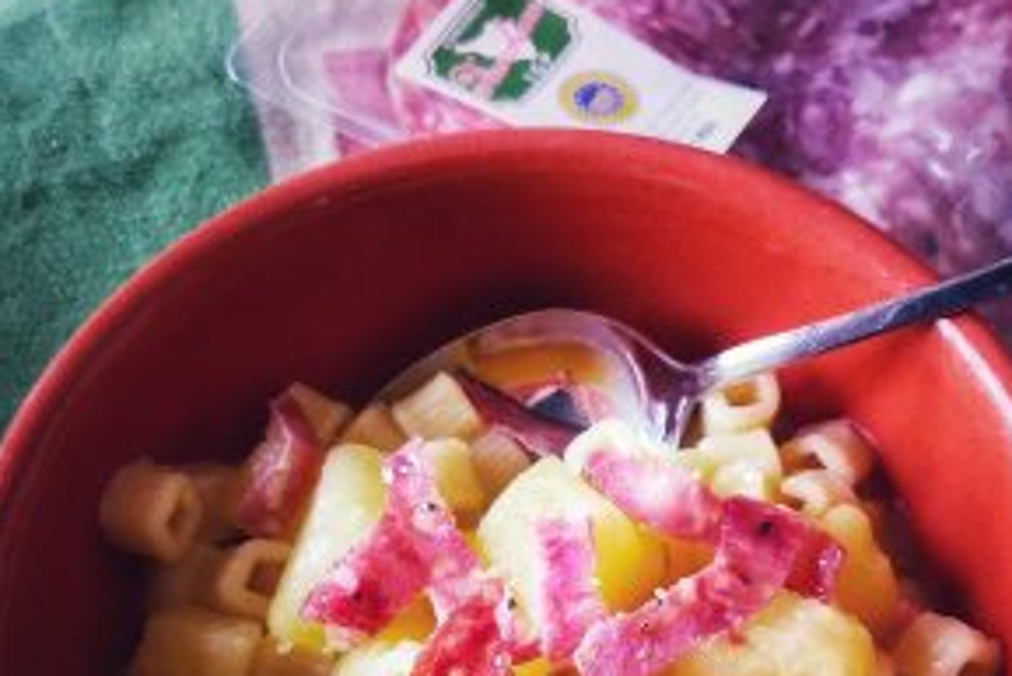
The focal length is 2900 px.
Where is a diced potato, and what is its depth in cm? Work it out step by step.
Location: (327, 537)
Opposite edges: (281, 642), (365, 450)
Span in pixels = √((365 - 281)² + (642 - 450)²) = 210 px
Physical span ≈ 2.7 cm
Distance from the camera = focal length × physical span / span in pixels = 2900 × 2.7 / 210 = 37.3 cm
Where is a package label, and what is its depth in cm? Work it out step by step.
Location: (565, 68)
Opposite edges: (425, 29), (747, 120)
Span in pixels = √((747 - 425)² + (120 - 29)²) = 335 px
Physical span ≈ 5.3 cm
Distance from the camera = focal length × physical span / span in pixels = 2900 × 5.3 / 335 = 45.9 cm
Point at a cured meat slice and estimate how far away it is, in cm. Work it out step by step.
Location: (397, 555)
Opposite edges: (341, 632), (439, 495)
Span in pixels = √((439 - 341)² + (632 - 495)²) = 168 px
Physical span ≈ 2.1 cm
Distance from the camera = focal length × physical span / span in pixels = 2900 × 2.1 / 168 = 36.2 cm
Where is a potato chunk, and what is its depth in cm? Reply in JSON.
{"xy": [779, 674], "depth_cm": 35.5}
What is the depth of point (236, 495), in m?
0.395
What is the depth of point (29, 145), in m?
0.462
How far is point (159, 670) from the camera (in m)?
0.377
